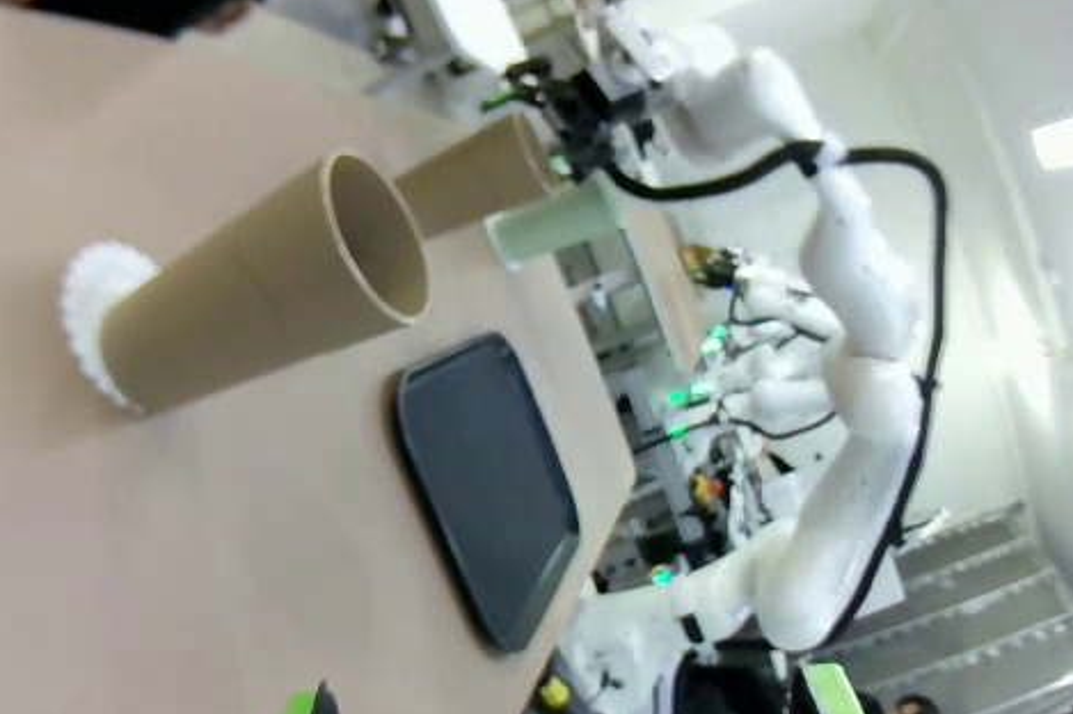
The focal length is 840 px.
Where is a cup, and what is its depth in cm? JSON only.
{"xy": [314, 273], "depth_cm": 33.8}
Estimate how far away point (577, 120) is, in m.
0.853
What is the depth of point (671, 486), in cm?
254.8
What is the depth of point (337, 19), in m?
2.987
